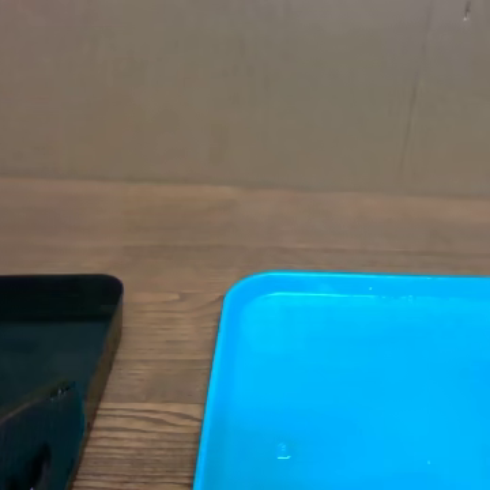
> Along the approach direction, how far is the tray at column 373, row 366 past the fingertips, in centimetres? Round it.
Around 19 centimetres to go.
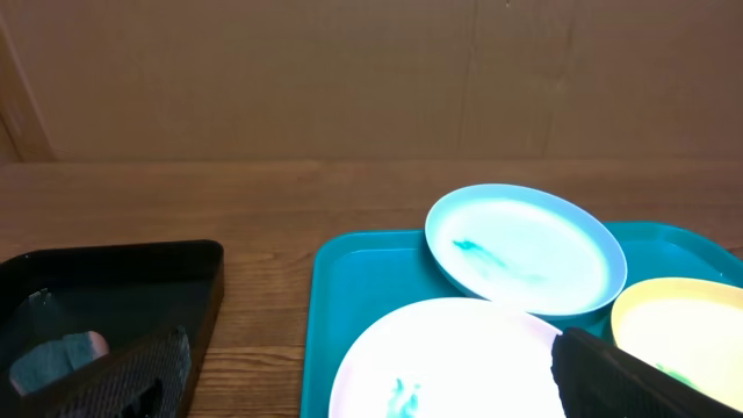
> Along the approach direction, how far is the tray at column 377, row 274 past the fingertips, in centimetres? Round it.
Around 23 centimetres to go.
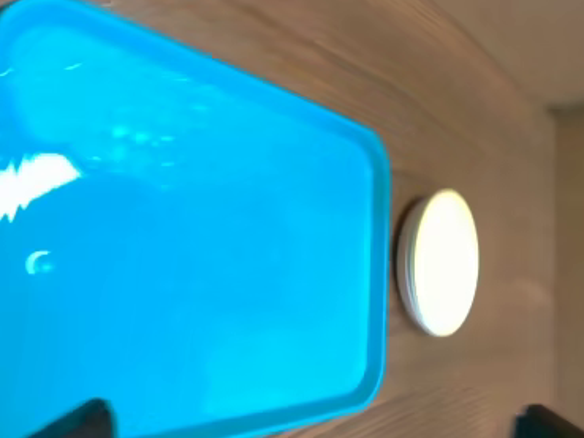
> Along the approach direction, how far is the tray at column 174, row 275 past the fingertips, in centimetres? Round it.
Around 27 centimetres to go.
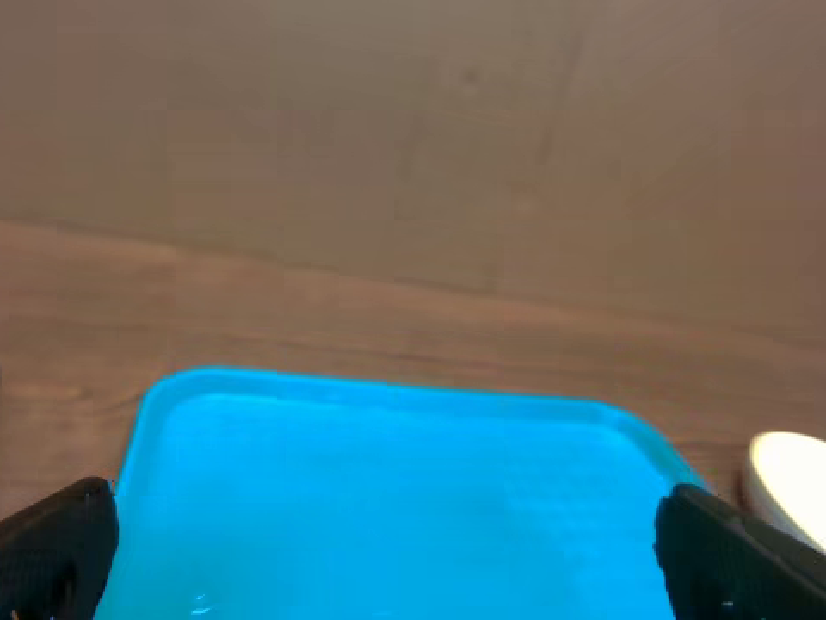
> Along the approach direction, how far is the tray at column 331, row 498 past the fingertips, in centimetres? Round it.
Around 19 centimetres to go.
